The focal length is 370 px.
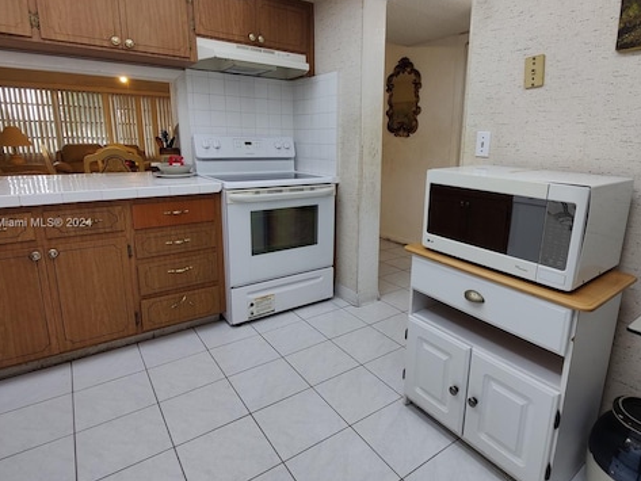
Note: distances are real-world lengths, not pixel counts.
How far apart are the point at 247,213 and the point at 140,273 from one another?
67cm

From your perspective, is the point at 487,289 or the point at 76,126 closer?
the point at 487,289

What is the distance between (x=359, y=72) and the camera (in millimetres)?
2367

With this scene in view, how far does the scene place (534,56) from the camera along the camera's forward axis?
1.43 m

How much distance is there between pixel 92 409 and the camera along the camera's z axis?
1.78 m

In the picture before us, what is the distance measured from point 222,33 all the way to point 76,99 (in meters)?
5.55

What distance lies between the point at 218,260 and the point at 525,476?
1.90 meters

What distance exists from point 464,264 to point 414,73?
319cm

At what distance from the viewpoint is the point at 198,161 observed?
2.65 meters

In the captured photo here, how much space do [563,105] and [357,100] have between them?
1.33 metres

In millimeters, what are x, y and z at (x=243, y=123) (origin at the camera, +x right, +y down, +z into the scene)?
(-577, -898, 2859)

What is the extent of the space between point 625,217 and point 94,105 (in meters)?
7.76

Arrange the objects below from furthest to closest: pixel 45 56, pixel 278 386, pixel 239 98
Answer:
pixel 239 98
pixel 45 56
pixel 278 386

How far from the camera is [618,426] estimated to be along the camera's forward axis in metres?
1.15

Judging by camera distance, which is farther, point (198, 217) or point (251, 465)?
point (198, 217)

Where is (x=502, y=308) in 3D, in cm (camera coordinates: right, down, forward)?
(62, 23, 122)

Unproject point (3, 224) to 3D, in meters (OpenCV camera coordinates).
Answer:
(-1.41, -0.08, 1.80)

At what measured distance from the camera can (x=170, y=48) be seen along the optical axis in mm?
2296

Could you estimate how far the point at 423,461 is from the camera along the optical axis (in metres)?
1.44

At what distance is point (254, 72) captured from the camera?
106 inches

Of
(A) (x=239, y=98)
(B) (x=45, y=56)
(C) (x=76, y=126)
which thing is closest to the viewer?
(B) (x=45, y=56)

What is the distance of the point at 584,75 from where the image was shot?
4.24 feet

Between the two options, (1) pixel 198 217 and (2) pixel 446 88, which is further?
(2) pixel 446 88
